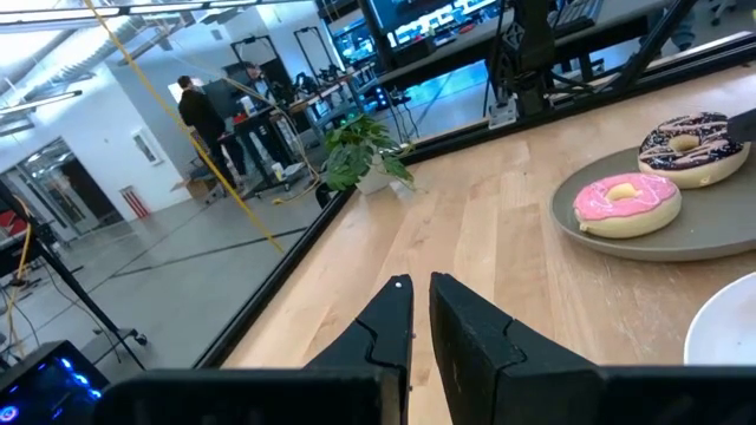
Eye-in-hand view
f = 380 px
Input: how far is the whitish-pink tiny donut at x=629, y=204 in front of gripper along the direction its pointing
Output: 22.9 centimeters
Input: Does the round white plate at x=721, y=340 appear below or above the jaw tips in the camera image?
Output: below
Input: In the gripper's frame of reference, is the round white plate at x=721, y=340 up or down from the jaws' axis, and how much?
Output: down: 8.7 centimeters
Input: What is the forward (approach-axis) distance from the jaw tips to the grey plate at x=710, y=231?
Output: 19.0 centimeters
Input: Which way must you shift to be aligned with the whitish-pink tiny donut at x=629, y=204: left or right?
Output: right
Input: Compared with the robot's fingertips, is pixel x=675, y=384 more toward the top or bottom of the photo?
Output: bottom
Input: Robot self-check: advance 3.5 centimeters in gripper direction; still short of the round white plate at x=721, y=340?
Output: yes
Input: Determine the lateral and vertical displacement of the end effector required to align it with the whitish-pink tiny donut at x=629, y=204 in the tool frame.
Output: right: 21.2 centimeters and down: 5.1 centimeters
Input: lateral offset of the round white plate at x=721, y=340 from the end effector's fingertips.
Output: right: 18.6 centimeters
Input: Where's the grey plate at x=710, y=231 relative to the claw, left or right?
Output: right
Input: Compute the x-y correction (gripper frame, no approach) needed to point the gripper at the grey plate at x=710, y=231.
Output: right: 25.8 centimeters and down: 6.1 centimeters
